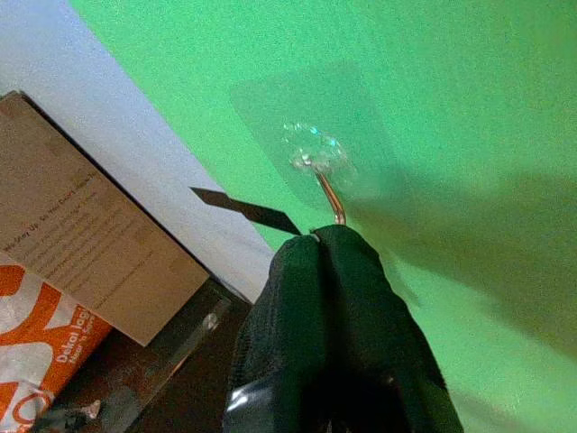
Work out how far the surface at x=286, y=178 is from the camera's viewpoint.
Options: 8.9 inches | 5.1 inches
5.1 inches
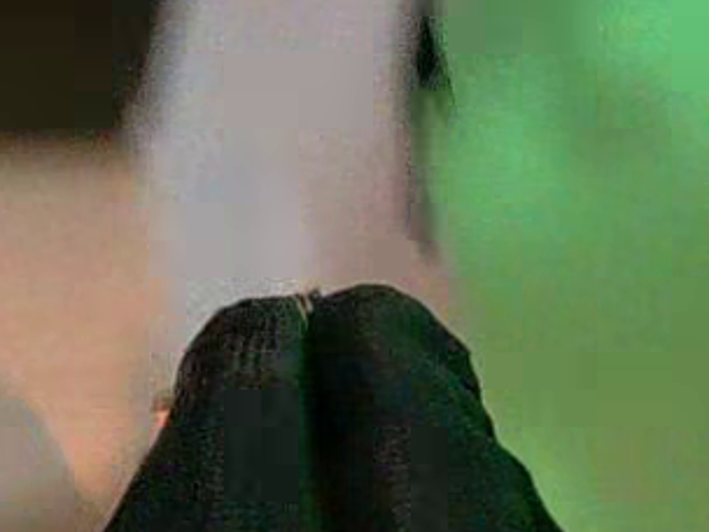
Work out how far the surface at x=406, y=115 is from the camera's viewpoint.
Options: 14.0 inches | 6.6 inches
14.0 inches
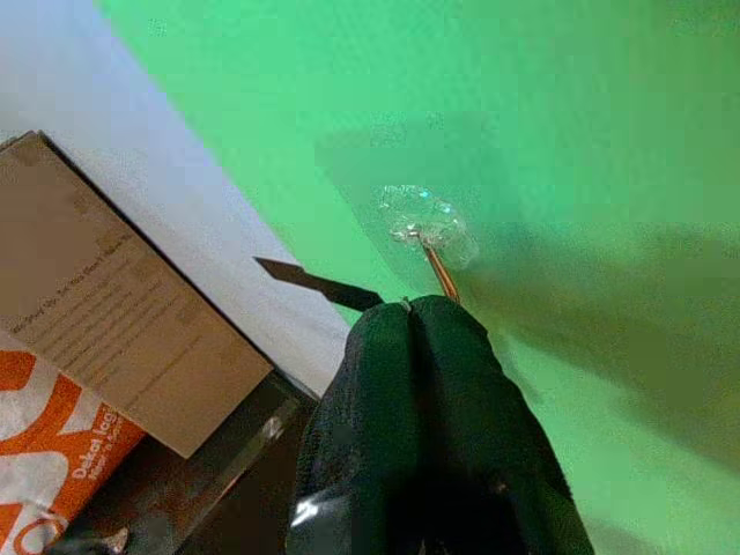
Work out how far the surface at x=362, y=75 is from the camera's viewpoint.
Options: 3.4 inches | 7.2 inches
3.4 inches
